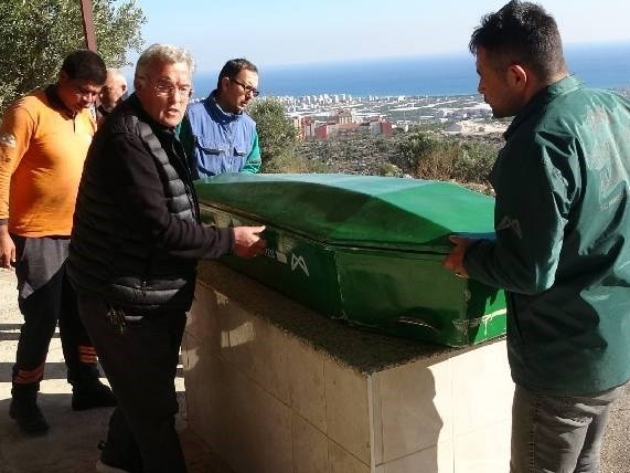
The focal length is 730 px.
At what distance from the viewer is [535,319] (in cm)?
190

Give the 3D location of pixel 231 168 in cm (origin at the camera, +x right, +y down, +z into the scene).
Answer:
(-45, -36, 390)

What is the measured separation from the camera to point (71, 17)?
26.6 ft

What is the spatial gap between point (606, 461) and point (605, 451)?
0.10 meters

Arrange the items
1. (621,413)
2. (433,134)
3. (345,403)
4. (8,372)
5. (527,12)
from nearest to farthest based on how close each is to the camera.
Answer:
(527,12) < (345,403) < (621,413) < (8,372) < (433,134)

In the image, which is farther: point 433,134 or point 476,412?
point 433,134

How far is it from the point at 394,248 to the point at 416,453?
0.68m

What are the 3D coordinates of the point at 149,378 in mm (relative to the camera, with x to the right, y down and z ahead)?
(-593, 508, 2611)

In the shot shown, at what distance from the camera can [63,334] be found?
3.96 metres

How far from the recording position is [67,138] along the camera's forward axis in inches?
138

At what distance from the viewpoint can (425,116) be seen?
37.2m

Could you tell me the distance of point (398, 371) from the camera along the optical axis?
2222 millimetres

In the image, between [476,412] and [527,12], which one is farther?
[476,412]

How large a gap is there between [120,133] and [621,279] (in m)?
1.54

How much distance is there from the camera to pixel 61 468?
132 inches

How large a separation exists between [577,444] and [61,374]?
3.48 metres

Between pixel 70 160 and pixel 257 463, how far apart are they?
5.57 ft

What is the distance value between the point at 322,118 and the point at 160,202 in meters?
33.2

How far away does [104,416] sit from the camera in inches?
153

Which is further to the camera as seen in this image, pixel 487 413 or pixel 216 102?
pixel 216 102

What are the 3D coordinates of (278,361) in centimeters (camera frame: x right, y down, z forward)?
(-13, 46, 266)

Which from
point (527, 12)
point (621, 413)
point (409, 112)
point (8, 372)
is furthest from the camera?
point (409, 112)

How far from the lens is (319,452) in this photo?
8.24ft
